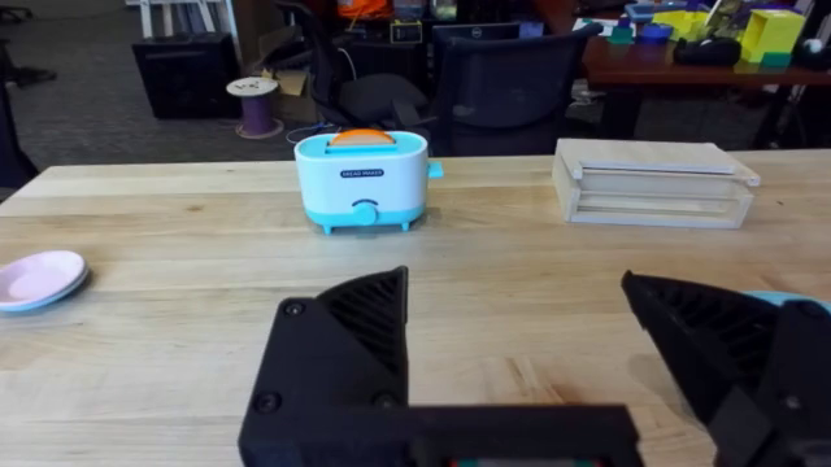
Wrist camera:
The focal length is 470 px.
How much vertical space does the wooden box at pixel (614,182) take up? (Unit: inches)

around 1.8 inches

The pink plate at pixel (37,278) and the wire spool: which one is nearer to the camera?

the pink plate

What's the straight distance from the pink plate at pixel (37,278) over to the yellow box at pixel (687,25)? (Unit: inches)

around 74.4 inches

